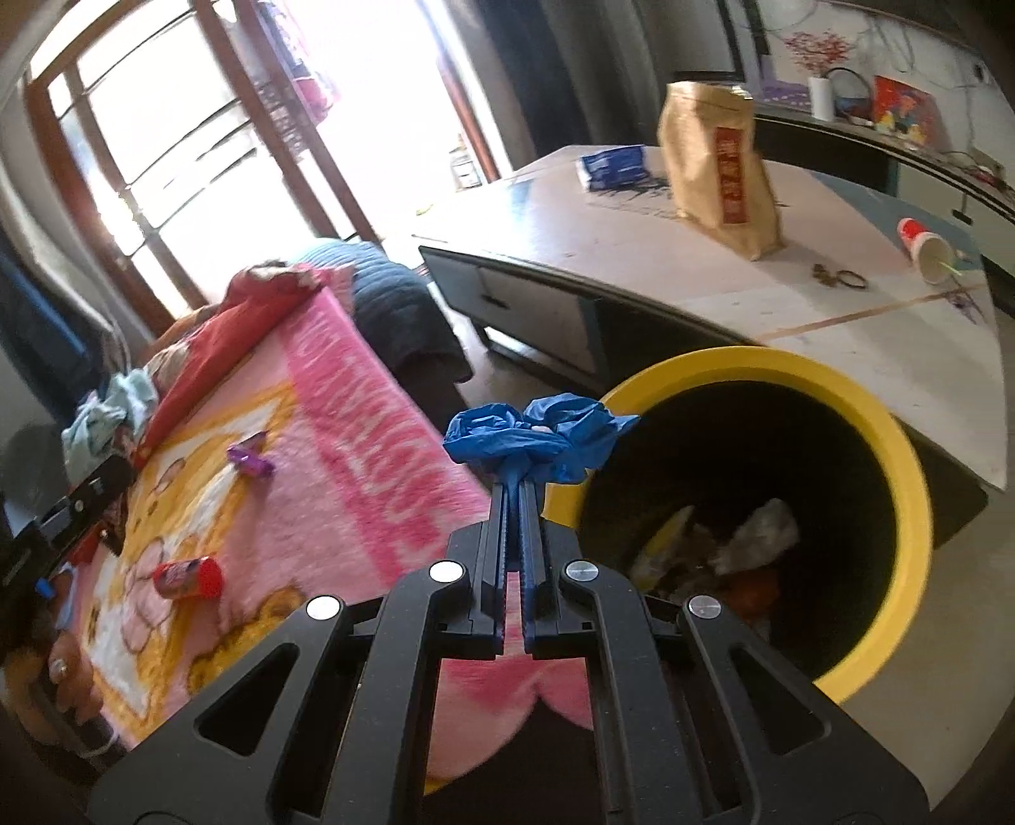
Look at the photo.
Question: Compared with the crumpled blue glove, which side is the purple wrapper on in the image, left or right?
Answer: left

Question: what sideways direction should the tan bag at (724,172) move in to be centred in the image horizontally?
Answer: left

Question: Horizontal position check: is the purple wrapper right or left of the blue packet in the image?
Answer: left

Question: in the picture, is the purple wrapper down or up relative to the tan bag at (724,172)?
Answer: down

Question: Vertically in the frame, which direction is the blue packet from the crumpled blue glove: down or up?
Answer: up

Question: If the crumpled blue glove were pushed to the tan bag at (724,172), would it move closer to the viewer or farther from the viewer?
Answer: farther

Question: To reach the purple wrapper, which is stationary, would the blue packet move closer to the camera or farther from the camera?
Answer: closer

